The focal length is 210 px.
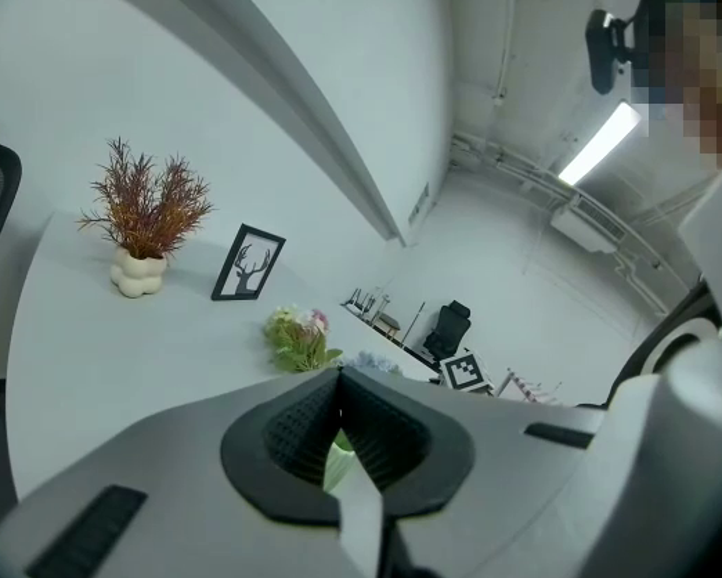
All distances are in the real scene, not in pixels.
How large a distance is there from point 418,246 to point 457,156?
59.31 inches

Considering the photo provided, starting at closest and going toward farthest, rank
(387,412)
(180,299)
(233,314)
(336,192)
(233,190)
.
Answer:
(387,412) < (180,299) < (233,314) < (233,190) < (336,192)

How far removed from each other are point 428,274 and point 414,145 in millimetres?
1985

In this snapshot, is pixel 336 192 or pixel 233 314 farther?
pixel 336 192

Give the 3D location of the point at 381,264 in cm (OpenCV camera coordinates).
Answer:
(29.4, -35.1, 301.2)

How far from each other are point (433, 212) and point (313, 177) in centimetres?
260.7

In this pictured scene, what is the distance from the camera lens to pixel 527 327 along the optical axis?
2676 millimetres

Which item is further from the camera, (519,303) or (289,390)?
(519,303)

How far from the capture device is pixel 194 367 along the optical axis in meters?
0.26

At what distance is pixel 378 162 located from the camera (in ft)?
3.84

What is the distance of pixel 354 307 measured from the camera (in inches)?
99.37

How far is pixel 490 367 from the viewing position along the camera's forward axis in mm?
2815

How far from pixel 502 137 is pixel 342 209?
2.40 meters

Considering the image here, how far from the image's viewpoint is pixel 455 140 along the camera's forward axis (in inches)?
90.93

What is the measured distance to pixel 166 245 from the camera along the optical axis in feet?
0.92

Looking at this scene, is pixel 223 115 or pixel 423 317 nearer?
pixel 223 115

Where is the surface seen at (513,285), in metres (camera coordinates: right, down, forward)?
(2.253, -0.017, 2.758)

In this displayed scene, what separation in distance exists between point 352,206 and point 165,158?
1254mm

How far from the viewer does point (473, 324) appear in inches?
114.73

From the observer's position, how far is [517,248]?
2741 mm

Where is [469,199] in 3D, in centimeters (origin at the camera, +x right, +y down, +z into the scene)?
(173.3, -136.6, 294.6)

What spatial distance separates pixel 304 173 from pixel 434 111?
1471mm

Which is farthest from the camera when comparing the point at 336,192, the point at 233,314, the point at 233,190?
the point at 336,192
